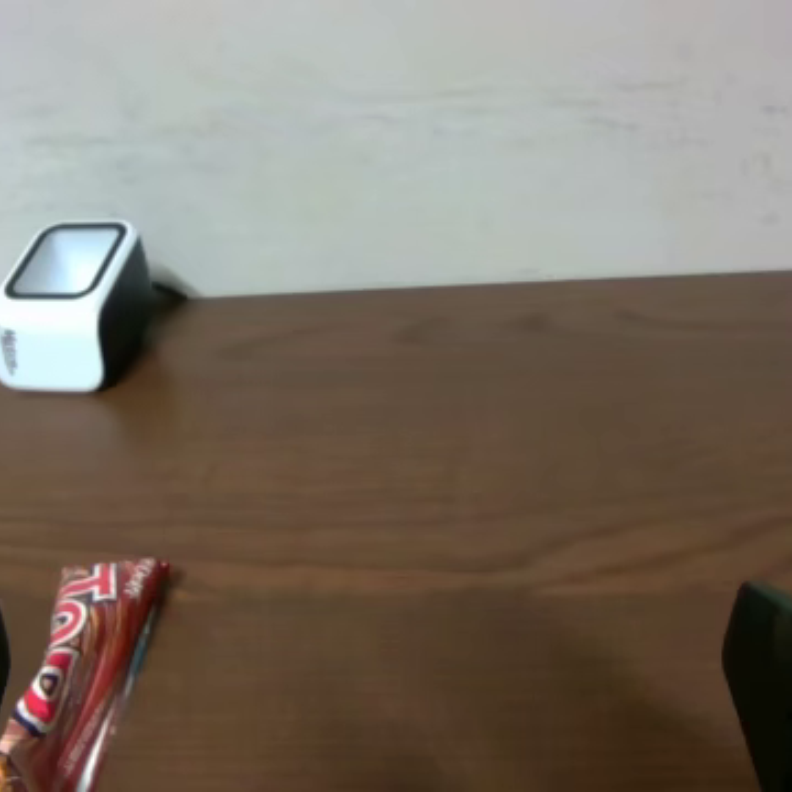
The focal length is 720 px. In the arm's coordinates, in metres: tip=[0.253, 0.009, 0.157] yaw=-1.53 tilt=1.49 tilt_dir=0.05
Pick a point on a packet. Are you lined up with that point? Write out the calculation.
Packet: at (95, 683)
Going straight down, the gripper lands: below the picture
Error right in the picture ≈ -0.118 m
Error up in the picture ≈ 0.120 m
Picture right, in the arm's axes = (cos(yaw), sin(yaw)) = (cos(-1.53), sin(-1.53)) = (0.041, -0.999)
Picture up, in the arm's axes = (-sin(yaw), cos(yaw)) = (0.999, 0.041)
Move = error right * picture right + error up * picture up = -0.118 * (0.041, -0.999) + 0.120 * (0.999, 0.041) = (0.115, 0.123) m
Target = tip + move = (0.253, 0.009) + (0.115, 0.123) = (0.368, 0.132) m
Length of the move = sqrt(0.115^2 + 0.123^2) = 0.168 m
Lined up (within 0.02 m)? 0.168 >= 0.02, so no
